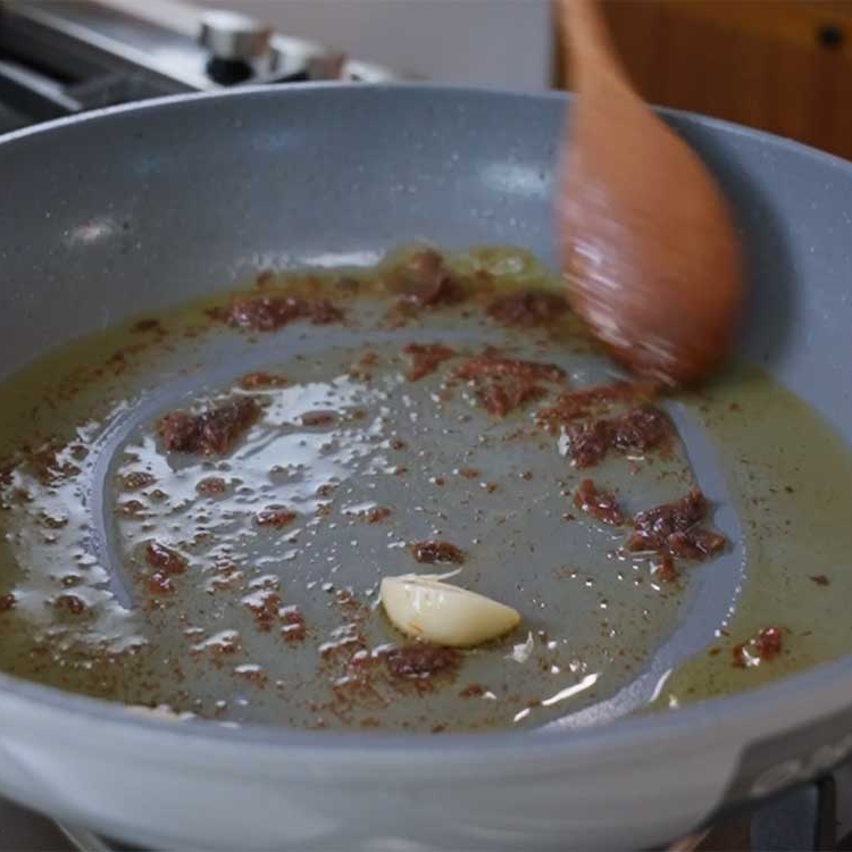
[request] What gripper opening do I need for the garlic clove near (443,611)?
[reply] ~1.3 centimetres.
[request] How long is the garlic clove near (443,611) at its longest point?
[reply] ~2.9 centimetres.
[request] what depth is the garlic clove near (443,611) at
[reply] ~41.9 centimetres.
